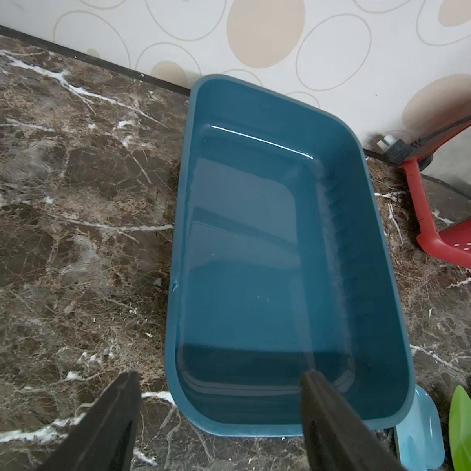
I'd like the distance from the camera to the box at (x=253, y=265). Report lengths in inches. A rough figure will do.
It's 13 in away.
